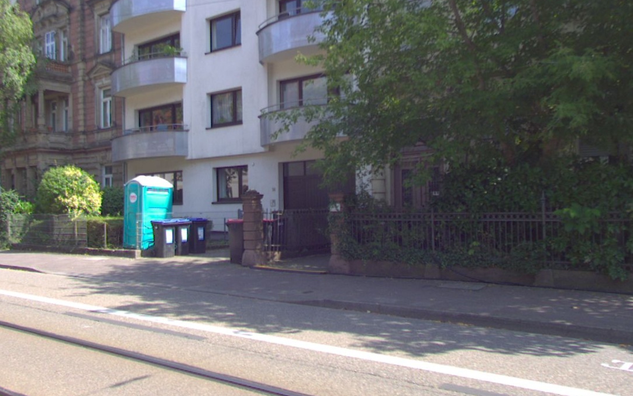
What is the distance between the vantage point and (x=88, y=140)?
28114mm

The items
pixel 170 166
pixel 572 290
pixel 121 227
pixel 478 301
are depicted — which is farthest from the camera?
pixel 170 166

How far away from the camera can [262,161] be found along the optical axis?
21.2 metres

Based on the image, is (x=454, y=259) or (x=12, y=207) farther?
(x=12, y=207)

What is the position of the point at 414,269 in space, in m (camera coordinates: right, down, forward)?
(1.85, 1.32, 11.35)

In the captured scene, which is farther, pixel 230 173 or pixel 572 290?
pixel 230 173

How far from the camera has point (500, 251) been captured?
10.5m

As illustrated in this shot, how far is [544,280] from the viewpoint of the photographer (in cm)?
986

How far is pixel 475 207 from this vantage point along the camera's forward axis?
10.6m

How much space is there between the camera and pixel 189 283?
11.8 m

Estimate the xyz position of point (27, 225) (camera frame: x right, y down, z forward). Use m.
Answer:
(-10.50, 0.97, 20.43)

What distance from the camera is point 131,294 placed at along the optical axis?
10.4 metres

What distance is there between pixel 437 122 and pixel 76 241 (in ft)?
40.8

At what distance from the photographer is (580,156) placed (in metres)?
10.1

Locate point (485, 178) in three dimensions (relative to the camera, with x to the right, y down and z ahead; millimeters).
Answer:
(2980, -330, 10671)

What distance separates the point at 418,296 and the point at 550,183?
2981 mm

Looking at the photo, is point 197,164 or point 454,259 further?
point 197,164

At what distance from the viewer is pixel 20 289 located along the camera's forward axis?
11.0 m

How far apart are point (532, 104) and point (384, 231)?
3.55 meters

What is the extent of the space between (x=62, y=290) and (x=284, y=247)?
587 centimetres

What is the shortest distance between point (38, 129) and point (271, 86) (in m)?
13.5

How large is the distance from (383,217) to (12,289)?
24.7 feet

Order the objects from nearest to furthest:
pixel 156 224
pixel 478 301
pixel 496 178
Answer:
pixel 478 301
pixel 496 178
pixel 156 224
